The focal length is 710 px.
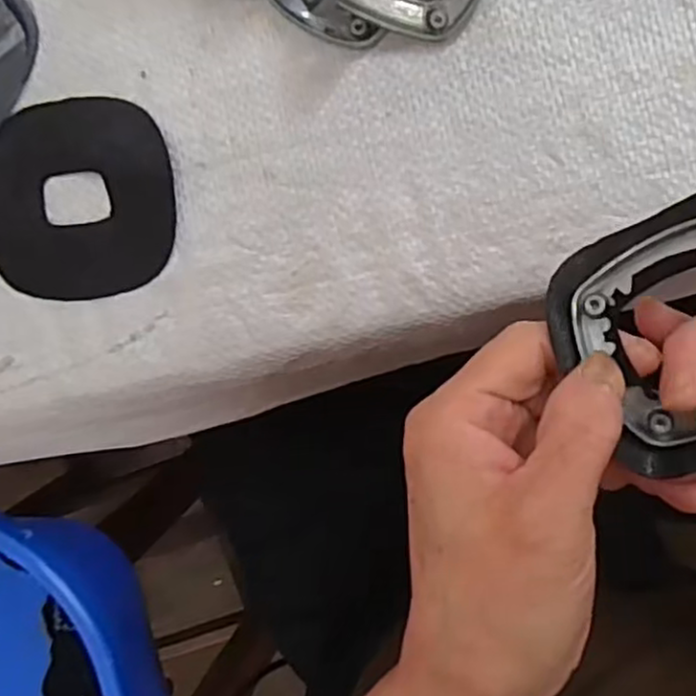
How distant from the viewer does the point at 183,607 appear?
44.39 inches

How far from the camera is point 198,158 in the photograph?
276 millimetres

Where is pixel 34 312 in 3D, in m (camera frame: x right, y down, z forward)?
(-0.119, -0.017, 0.300)

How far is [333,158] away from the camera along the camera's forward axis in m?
0.26

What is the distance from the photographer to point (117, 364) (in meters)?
0.30

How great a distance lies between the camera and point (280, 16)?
258mm

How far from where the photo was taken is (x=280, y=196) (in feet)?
0.88

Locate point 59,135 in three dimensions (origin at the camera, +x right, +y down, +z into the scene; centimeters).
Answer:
(-10.9, -8.6, 28.9)

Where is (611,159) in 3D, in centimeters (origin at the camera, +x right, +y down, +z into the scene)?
(9.5, -6.9, 23.5)

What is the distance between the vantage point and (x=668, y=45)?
0.739 feet

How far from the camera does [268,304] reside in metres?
0.28

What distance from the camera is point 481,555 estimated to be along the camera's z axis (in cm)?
18.5
